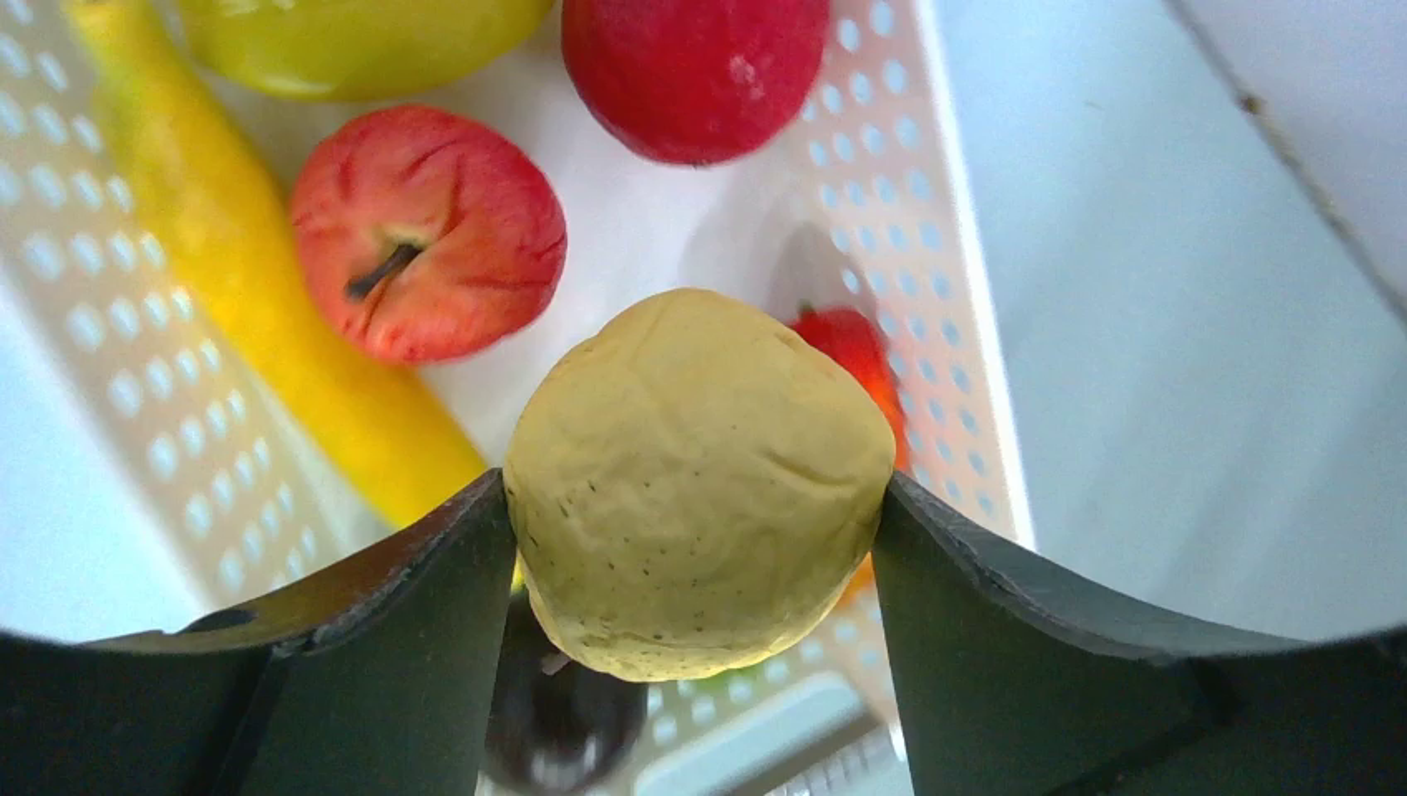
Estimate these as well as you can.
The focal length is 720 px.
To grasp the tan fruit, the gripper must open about 0.065 meters.
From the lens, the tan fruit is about 0.111 meters away.
